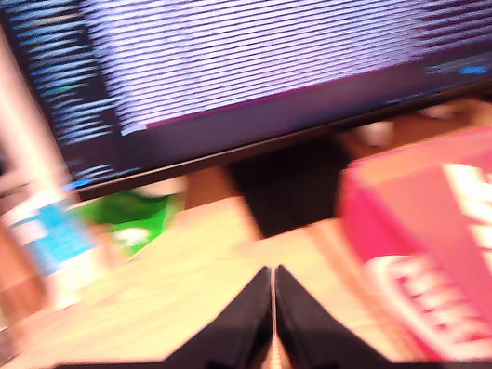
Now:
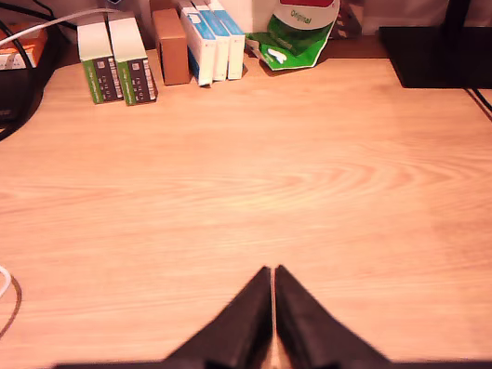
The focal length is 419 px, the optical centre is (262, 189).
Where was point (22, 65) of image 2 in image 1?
out of view
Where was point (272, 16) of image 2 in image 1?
hidden
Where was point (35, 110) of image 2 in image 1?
out of view
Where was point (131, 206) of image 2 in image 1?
out of view
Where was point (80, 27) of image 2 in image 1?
out of view
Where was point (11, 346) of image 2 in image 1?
out of view
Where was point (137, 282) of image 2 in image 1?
out of view
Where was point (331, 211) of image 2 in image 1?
out of view
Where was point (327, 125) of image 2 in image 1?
hidden
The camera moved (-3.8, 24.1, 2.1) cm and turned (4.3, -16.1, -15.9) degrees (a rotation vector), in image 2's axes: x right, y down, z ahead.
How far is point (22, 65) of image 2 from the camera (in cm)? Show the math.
In image 1: out of view, so can't triangulate
Depth ≈ 48.8 cm
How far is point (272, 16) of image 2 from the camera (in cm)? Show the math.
In image 1: hidden, so can't triangulate
Depth ≈ 56.6 cm
